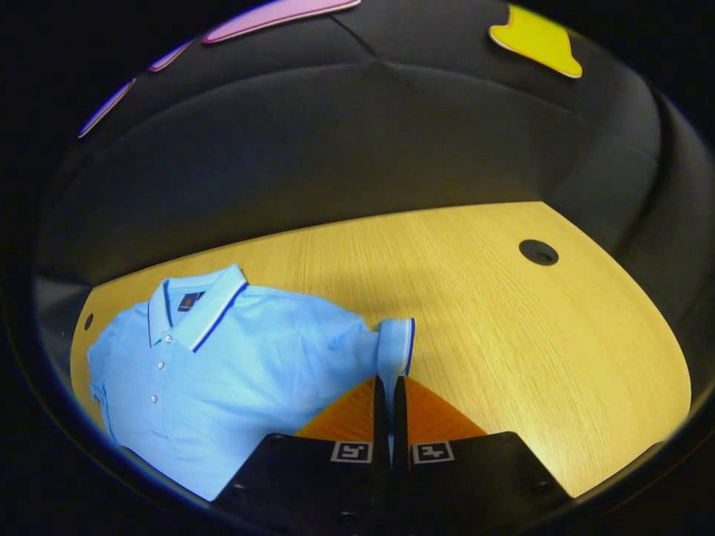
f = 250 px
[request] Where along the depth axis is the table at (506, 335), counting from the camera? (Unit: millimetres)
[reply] The depth is 152 millimetres.
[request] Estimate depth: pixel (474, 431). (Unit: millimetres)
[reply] I'd say 68 millimetres.
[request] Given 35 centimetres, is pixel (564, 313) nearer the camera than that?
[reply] Yes.
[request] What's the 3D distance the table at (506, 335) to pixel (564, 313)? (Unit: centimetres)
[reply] Just about 7.2 centimetres.
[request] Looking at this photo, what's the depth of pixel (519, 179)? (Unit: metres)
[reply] 0.286 metres, roughly.
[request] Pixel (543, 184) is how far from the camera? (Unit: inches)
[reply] I'd estimate 11.5 inches.
